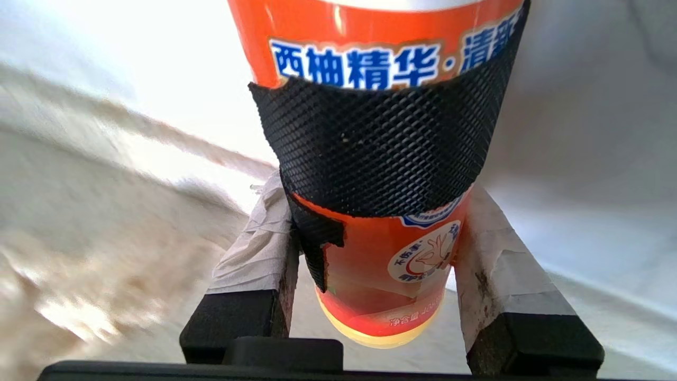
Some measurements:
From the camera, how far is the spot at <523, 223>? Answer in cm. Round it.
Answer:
16 centimetres
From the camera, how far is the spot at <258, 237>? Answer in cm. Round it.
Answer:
10 centimetres
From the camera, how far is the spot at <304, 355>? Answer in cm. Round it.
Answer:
6 centimetres
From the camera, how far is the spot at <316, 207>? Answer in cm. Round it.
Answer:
9 centimetres
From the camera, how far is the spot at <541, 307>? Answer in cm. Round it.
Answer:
8 centimetres
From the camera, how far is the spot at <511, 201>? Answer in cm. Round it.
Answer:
15 centimetres
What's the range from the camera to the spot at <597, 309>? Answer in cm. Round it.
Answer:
19 centimetres
